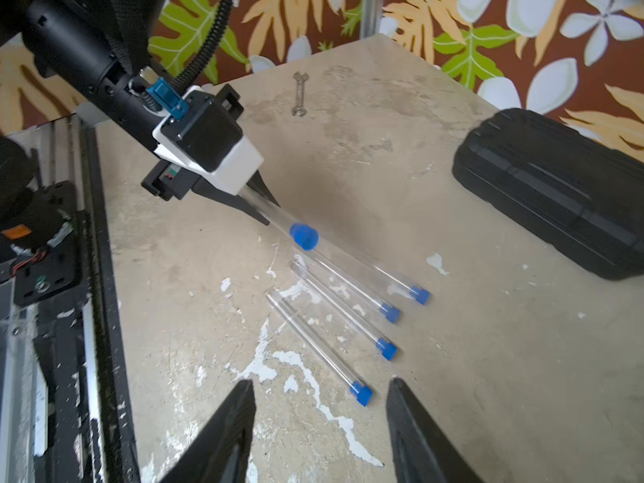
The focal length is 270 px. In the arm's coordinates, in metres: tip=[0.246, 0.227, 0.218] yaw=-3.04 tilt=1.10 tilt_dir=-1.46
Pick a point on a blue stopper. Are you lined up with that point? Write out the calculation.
Blue stopper: at (303, 234)
Spot straight below the gripper: (323, 433)
Error right in the picture ≈ -0.013 m
Error up in the picture ≈ 0.107 m
Picture right, in the arm's axes = (cos(yaw), sin(yaw)) = (cos(-3.04), sin(-3.04)) = (-0.995, -0.101)
Picture up, in the arm's axes = (-sin(yaw), cos(yaw)) = (0.101, -0.995)
Move = error right × picture right + error up × picture up = -0.013 × (-0.995, -0.101) + 0.107 × (0.101, -0.995) = (0.024, -0.105) m
Target = tip + move = (0.246, 0.227) + (0.024, -0.105) = (0.270, 0.122) m
Distance to move = √(0.024² + (-0.105)²) = 0.108 m
Lined up (within 0.02 m)? 0.108 ≥ 0.02, so no
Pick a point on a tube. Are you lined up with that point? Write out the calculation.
Tube: at (359, 389)
Spot straight below the gripper: (323, 433)
Error right in the picture ≈ 0.036 m
Error up in the picture ≈ 0.032 m
Picture right, in the arm's axes = (cos(yaw), sin(yaw)) = (cos(-3.04), sin(-3.04)) = (-0.995, -0.101)
Picture up, in the arm's axes = (-sin(yaw), cos(yaw)) = (0.101, -0.995)
Move = error right × picture right + error up × picture up = 0.036 × (-0.995, -0.101) + 0.032 × (0.101, -0.995) = (-0.033, -0.035) m
Target = tip + move = (0.246, 0.227) + (-0.033, -0.035) = (0.213, 0.192) m
Distance to move = √((-0.033)² + (-0.035)²) = 0.048 m
Lined up (within 0.02 m)? 0.048 ≥ 0.02, so no
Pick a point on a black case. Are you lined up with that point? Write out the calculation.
Black case: at (612, 212)
Spot straight below the gripper: (323, 433)
Error right in the picture ≈ 0.326 m
Error up in the picture ≈ 0.190 m
Picture right, in the arm's axes = (cos(yaw), sin(yaw)) = (cos(-3.04), sin(-3.04)) = (-0.995, -0.101)
Picture up, in the arm's axes = (-sin(yaw), cos(yaw)) = (0.101, -0.995)
Move = error right × picture right + error up × picture up = 0.326 × (-0.995, -0.101) + 0.190 × (0.101, -0.995) = (-0.305, -0.222) m
Target = tip + move = (0.246, 0.227) + (-0.305, -0.222) = (-0.059, 0.005) m
Distance to move = √((-0.305)² + (-0.222)²) = 0.377 m
Lined up (within 0.02 m)? 0.377 ≥ 0.02, so no
